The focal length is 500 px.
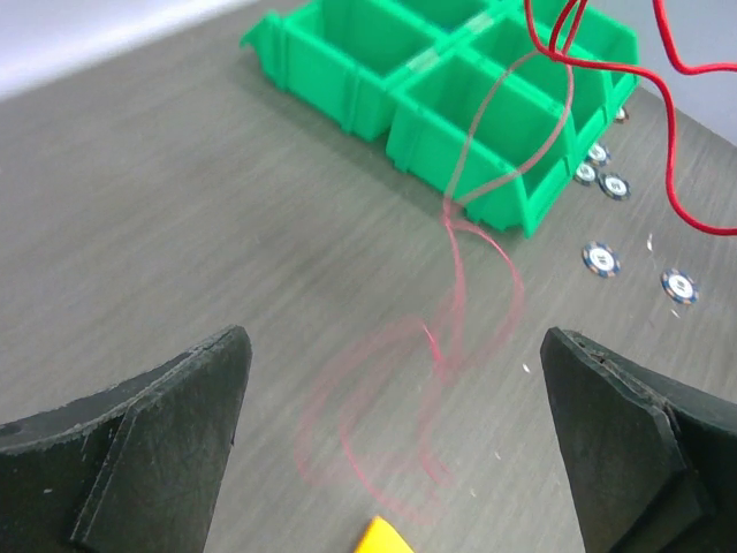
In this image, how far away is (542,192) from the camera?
1.537 ft

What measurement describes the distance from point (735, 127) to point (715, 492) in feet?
2.625

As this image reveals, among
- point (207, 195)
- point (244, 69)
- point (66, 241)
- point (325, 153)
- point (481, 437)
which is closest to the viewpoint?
point (481, 437)

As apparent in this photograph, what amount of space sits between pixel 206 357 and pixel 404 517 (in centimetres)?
26.6

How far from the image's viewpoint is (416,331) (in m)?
0.413

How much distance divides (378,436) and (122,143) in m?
0.345

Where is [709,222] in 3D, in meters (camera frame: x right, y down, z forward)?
(0.408, -0.064, 0.556)

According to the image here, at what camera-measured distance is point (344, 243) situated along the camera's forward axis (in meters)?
0.450

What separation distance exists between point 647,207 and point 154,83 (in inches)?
21.56

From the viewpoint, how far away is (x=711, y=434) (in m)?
0.066

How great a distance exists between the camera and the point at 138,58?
53.2 centimetres

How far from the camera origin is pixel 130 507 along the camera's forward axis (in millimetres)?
86

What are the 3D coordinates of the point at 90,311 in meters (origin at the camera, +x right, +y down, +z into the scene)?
(-0.201, 0.026, 0.379)

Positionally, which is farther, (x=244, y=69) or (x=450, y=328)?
(x=244, y=69)

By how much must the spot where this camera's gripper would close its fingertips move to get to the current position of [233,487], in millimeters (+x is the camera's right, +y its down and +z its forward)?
(-97, 118, 180)

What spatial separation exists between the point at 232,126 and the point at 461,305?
11.25 inches

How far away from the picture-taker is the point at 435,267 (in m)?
0.451

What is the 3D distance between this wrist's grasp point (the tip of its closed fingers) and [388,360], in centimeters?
25.1

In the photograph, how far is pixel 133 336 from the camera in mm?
373

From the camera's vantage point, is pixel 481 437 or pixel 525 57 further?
pixel 525 57

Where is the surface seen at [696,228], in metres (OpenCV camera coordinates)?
(0.380, -0.056, 0.543)

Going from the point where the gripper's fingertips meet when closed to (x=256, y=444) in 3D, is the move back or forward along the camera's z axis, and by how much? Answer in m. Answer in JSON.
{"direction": "forward", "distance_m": 0.197}

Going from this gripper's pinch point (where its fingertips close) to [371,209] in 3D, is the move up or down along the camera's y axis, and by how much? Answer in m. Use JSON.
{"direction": "up", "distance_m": 0.083}

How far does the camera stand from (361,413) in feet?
1.209

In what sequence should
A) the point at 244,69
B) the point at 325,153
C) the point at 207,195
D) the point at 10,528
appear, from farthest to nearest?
1. the point at 244,69
2. the point at 325,153
3. the point at 207,195
4. the point at 10,528

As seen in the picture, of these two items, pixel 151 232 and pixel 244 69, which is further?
pixel 244 69

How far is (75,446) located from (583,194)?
0.558 metres
